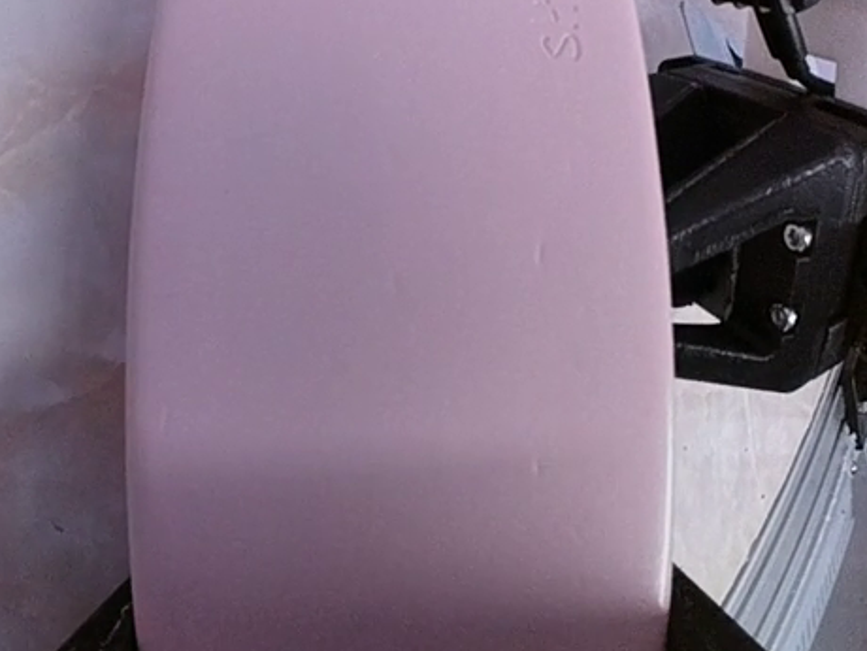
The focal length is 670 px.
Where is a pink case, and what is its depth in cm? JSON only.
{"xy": [402, 342], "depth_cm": 7.7}
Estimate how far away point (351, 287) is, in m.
0.078
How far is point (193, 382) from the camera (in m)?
0.075
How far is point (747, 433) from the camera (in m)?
0.266
